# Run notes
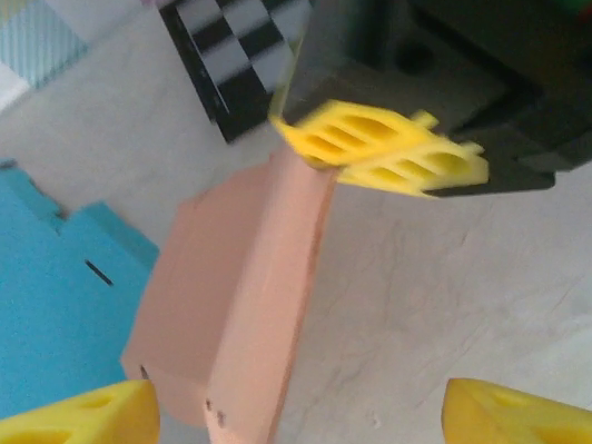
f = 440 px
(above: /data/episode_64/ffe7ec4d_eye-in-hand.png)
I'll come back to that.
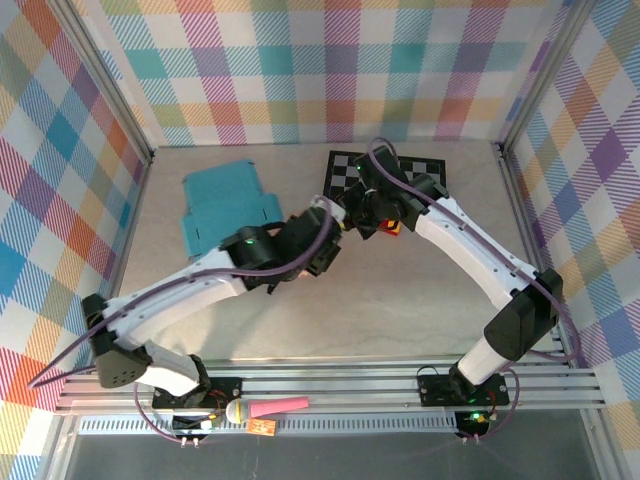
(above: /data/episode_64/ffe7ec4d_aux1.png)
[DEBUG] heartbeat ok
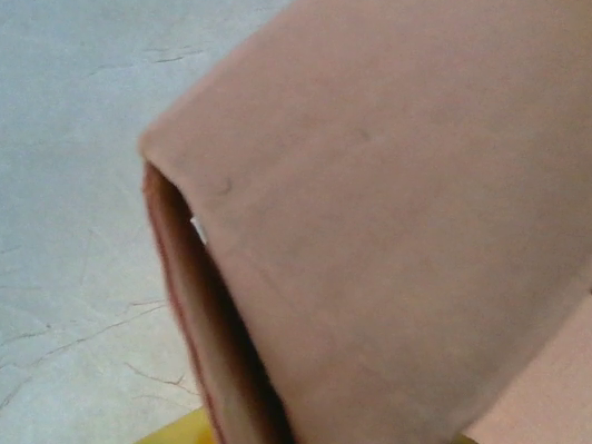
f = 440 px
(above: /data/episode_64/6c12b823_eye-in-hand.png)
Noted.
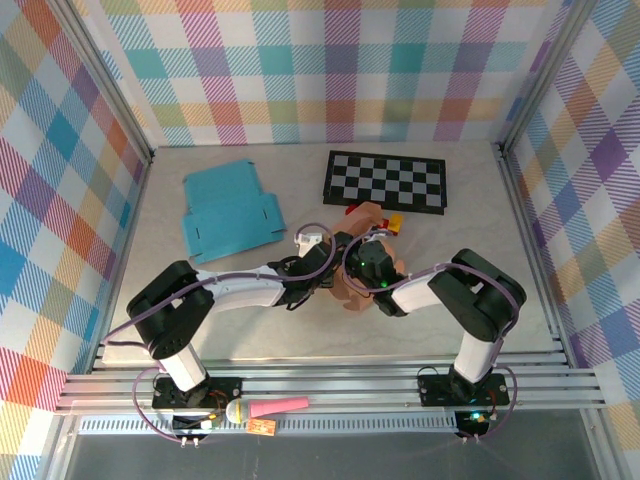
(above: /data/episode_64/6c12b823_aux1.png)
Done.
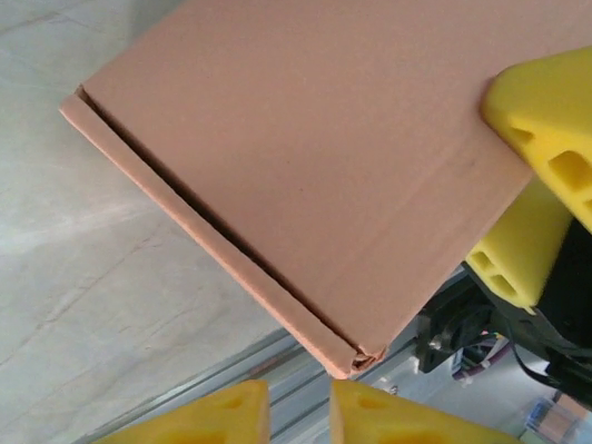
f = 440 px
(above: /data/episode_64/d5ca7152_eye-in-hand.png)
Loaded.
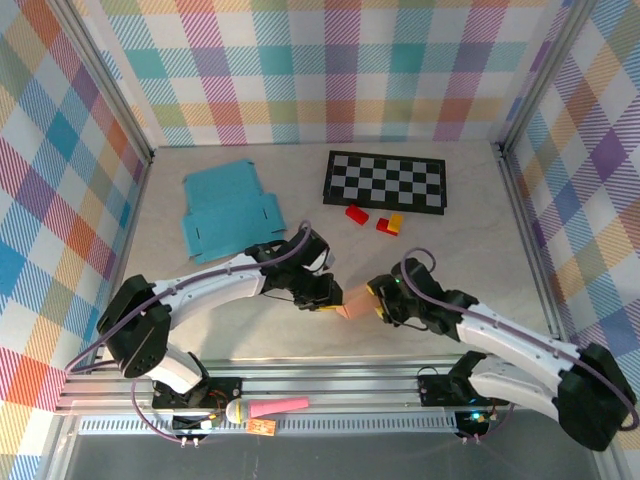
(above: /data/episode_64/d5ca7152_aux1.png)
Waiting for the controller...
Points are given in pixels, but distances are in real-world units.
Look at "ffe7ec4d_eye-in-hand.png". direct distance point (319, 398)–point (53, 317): 251 mm
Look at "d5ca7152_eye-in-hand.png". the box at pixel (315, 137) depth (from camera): 107 mm
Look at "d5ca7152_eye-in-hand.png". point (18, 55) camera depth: 124 mm
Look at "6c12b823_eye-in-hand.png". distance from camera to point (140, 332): 128 mm
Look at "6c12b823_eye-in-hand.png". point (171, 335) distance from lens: 129 mm
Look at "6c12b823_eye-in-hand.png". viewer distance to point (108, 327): 127 mm
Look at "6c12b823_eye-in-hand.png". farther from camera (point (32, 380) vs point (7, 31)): point (7, 31)
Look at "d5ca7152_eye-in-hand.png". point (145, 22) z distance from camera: 141 mm
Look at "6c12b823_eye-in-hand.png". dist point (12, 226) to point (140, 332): 50 mm
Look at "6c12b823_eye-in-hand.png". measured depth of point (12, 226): 130 mm
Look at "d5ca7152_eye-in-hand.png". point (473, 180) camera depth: 109 mm
